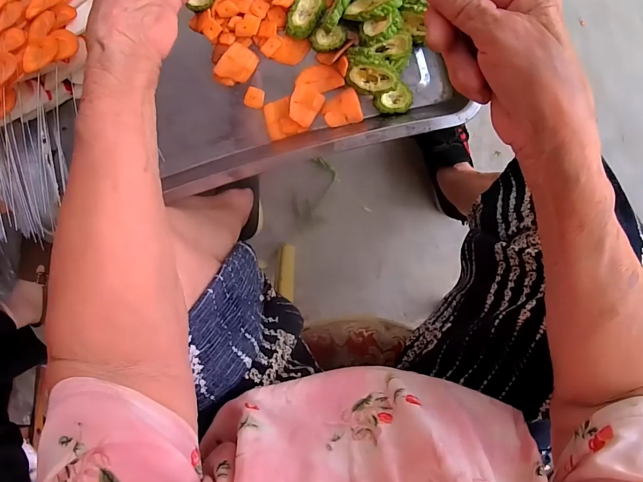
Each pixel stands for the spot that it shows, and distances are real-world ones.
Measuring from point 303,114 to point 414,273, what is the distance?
0.452 metres

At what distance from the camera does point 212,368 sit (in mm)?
300

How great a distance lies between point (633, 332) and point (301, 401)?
0.249m

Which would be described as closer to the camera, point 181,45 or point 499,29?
point 499,29

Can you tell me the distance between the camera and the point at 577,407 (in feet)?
0.740

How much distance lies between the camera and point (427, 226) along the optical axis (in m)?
0.704

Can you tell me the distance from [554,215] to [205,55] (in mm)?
328

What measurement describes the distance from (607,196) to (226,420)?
0.968 ft

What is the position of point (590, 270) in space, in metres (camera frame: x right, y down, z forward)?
(0.149, 0.015, 0.188)

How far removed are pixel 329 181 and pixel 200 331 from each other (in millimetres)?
447

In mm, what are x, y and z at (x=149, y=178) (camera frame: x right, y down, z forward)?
(-101, -38, 221)

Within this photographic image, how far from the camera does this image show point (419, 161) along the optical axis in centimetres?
65.5

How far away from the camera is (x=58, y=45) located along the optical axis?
0.272 meters

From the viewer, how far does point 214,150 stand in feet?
1.271

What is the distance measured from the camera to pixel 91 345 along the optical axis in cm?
19.4

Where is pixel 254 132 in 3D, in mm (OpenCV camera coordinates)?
(-63, -104, 372)

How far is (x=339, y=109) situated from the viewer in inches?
14.11

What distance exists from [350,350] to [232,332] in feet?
0.548

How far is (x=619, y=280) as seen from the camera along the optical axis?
184 mm
